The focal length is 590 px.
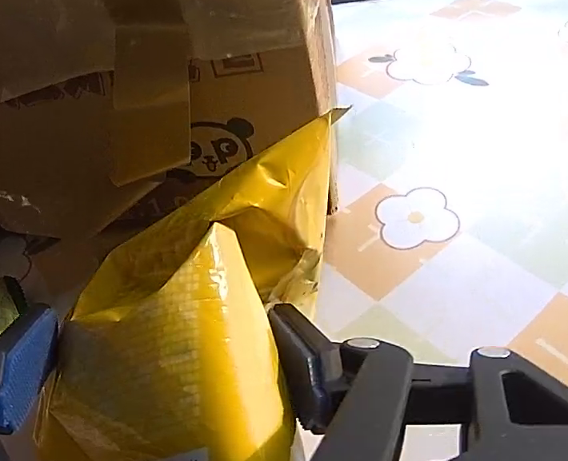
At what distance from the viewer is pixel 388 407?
8.1 centimetres

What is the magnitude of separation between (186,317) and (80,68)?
0.166 metres

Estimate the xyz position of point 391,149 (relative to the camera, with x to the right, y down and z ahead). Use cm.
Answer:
(5.9, -4.2, 31.9)

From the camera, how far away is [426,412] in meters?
0.096

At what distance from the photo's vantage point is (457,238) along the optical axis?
0.874 feet

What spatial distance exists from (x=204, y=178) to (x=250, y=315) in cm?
17.3

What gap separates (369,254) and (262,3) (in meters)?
0.121

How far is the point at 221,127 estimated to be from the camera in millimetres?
254

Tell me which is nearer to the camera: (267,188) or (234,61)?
(267,188)

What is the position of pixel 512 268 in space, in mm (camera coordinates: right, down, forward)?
(101, 18, 248)

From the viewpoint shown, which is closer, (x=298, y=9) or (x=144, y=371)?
(x=144, y=371)

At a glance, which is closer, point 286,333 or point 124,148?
point 286,333

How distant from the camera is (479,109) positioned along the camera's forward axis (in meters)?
0.329

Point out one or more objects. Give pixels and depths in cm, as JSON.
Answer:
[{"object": "checkered floral cloth", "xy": [564, 160], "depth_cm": 28.6}, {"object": "large yellow snack bag", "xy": [187, 363], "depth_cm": 10.1}]

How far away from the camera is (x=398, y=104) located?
1.140 feet

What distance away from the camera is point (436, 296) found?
247 mm

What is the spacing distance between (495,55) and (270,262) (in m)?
0.293

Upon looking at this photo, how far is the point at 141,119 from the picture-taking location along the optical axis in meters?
0.215
